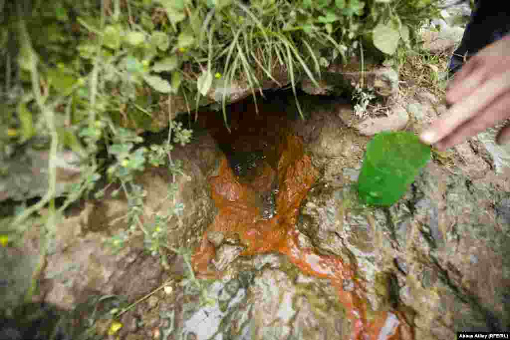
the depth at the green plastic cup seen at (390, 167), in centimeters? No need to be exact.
around 39 cm
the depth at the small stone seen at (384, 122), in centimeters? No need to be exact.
around 46 cm
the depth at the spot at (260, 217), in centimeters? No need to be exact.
around 51 cm
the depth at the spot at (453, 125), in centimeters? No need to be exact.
around 30 cm
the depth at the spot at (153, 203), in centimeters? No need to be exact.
around 38 cm
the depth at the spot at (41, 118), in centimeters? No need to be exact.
around 27 cm
